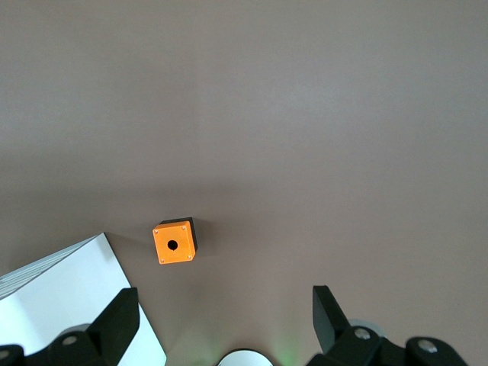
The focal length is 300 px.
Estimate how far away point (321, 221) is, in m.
0.654
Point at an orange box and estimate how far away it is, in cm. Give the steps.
Position in the image: (175, 239)
Opposite edges: (155, 244), (195, 237)
Span in pixels = sqrt((195 - 155)**2 + (244 - 237)**2) = 41 px
Actual span ~ 8.3 cm
Depth = focal length * actual span / span in pixels = 300 * 8.3 / 41 = 60.7 cm
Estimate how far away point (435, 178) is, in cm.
62.7
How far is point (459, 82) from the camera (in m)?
0.594
